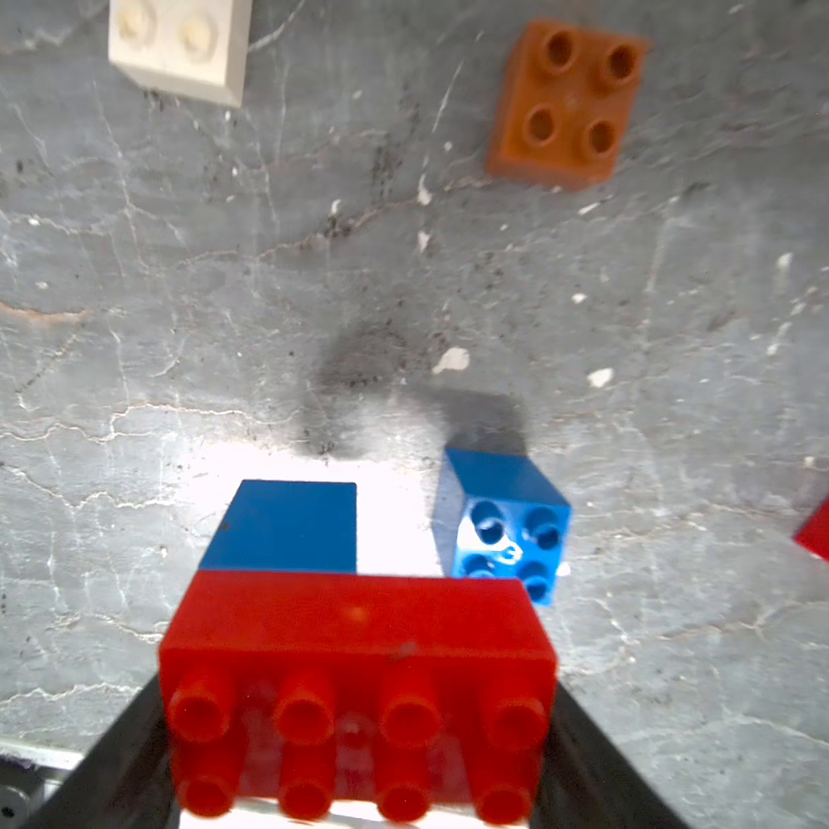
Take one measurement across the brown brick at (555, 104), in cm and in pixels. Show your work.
True size ≈ 3.4 cm
Opposite edges: (501, 93), (628, 120)
Apparent size = √((628 - 501)² + (120 - 93)²) = 130 px
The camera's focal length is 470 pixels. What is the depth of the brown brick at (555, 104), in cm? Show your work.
Distance = focal length · true size / apparent size = 470 · 3.4 / 130 = 12.3 cm
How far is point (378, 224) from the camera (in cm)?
15.0
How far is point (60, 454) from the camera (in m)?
0.173
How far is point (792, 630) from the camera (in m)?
0.187
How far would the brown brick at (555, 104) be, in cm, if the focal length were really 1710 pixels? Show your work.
Distance = focal length · true size / apparent size = 1710 · 3.4 / 130 = 44.7 cm
